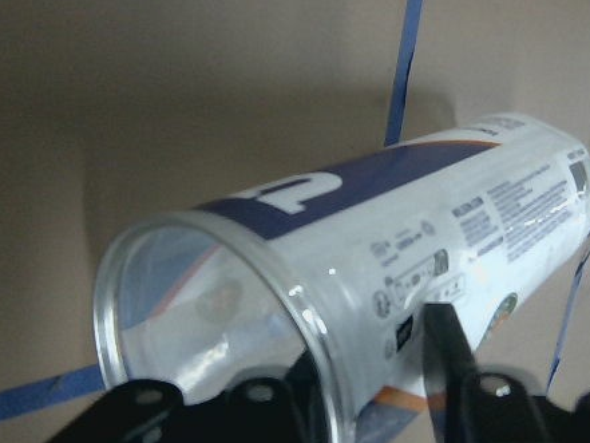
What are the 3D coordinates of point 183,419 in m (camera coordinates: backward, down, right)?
(-0.110, 0.033, -0.019)

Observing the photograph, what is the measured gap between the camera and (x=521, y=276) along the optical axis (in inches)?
7.79

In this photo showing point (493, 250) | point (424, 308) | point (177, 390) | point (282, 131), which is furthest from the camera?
point (282, 131)

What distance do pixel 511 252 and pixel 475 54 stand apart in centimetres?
12.3

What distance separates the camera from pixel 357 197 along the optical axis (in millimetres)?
164

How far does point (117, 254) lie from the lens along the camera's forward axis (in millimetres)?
162

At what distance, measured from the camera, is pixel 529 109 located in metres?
0.32

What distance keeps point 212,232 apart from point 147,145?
0.183ft

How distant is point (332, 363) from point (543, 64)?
0.823ft

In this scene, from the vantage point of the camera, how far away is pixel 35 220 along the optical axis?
17.0 centimetres

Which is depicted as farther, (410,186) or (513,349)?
(513,349)

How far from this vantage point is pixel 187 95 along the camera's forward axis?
187 mm

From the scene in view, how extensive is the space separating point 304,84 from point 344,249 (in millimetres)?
86

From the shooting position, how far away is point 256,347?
19.0cm

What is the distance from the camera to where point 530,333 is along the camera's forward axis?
1.340ft

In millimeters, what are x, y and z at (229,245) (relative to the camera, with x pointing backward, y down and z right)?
(-138, 5, -14)

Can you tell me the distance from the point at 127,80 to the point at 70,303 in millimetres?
65

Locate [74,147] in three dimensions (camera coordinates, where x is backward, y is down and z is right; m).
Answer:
(-0.170, -0.020, -0.058)

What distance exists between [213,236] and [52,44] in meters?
0.07

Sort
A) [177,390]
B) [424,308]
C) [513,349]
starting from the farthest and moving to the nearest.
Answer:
[513,349]
[424,308]
[177,390]

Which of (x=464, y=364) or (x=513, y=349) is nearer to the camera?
(x=464, y=364)

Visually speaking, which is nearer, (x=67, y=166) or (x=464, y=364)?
(x=464, y=364)

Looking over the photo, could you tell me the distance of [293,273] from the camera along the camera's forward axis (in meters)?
0.14
